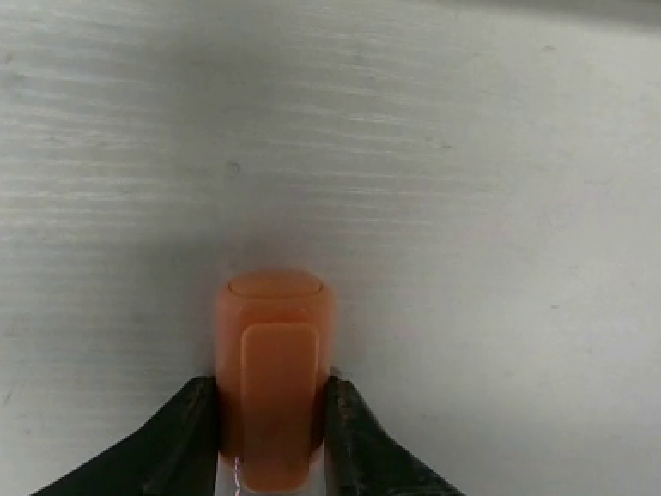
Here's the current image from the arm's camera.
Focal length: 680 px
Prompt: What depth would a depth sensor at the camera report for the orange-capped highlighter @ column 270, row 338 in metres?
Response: 0.126 m

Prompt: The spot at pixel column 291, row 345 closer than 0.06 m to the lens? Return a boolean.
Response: false

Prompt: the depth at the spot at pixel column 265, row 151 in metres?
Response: 0.129 m

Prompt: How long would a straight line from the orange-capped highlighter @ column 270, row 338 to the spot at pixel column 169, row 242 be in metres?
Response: 0.028 m

